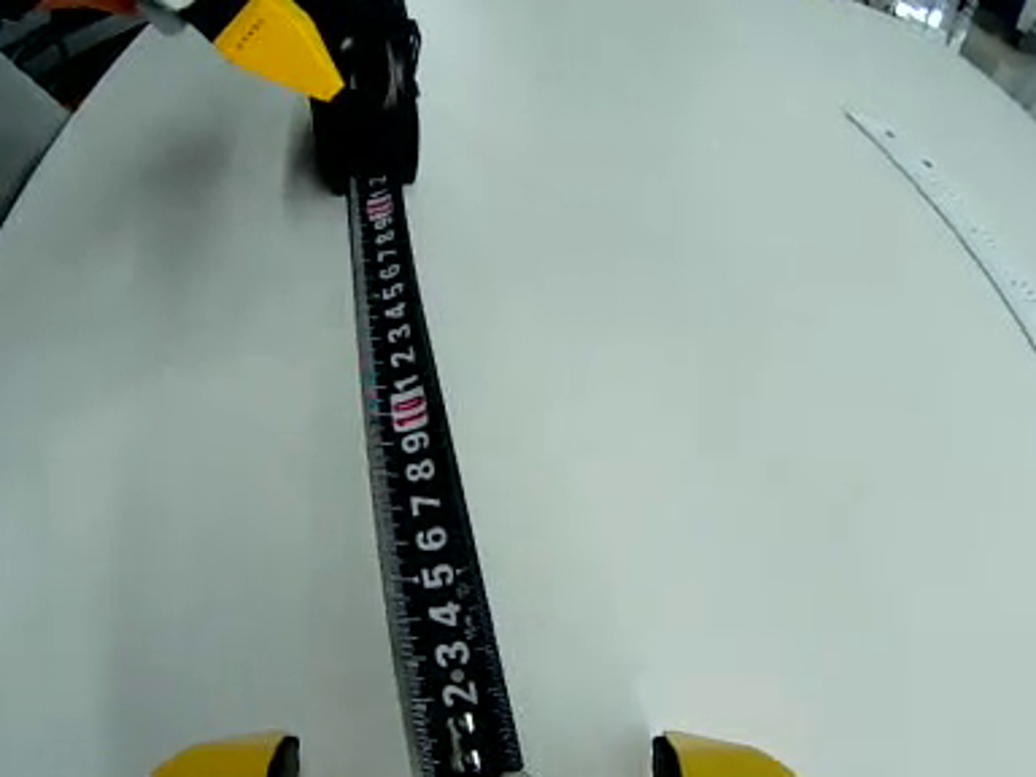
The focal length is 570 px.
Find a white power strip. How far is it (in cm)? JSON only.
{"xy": [894, 149], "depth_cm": 25.6}
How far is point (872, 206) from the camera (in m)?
0.225
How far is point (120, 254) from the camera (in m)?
0.226
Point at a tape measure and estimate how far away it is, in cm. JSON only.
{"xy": [462, 729], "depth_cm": 12.1}
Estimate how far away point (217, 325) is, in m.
0.199
